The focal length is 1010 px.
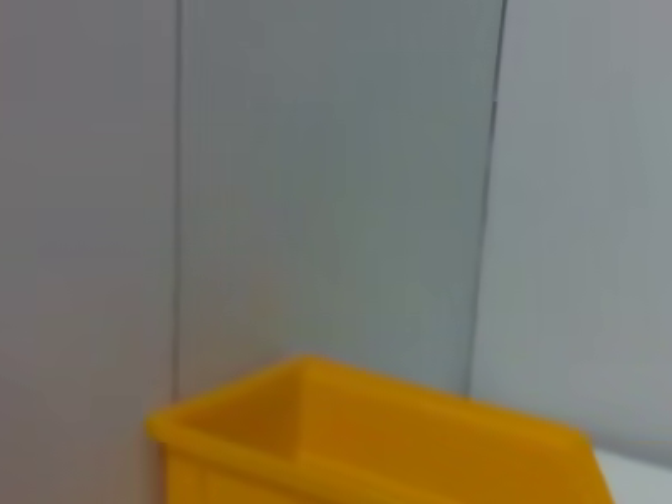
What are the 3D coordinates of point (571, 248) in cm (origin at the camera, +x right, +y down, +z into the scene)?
(19.3, -0.3, 83.3)

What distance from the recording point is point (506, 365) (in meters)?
0.88

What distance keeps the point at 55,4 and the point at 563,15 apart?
0.49 metres

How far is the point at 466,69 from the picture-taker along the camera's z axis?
788mm

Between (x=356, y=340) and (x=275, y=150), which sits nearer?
(x=275, y=150)

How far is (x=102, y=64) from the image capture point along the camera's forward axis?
1.493 ft

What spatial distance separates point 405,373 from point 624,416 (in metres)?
0.20

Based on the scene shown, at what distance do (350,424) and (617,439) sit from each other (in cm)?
33.2

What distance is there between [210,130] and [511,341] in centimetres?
43.3

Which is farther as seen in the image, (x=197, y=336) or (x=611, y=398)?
(x=611, y=398)

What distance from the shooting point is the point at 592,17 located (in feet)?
2.61

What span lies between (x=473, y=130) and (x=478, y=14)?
0.09 meters

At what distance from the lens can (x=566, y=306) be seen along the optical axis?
843 millimetres

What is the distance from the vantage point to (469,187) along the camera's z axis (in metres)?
0.83

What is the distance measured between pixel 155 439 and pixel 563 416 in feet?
1.47

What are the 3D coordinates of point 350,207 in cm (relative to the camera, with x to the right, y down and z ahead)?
(0.9, -2.9, 66.2)

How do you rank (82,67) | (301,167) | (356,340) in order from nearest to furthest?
(82,67) < (301,167) < (356,340)

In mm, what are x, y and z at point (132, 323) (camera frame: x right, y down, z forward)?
(-99, 35, 495)

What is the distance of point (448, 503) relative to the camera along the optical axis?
0.56 metres

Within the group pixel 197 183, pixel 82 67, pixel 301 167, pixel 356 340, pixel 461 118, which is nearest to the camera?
pixel 82 67

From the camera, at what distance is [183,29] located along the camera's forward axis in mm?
498

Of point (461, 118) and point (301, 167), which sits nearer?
point (301, 167)

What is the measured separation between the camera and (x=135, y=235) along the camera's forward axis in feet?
1.60
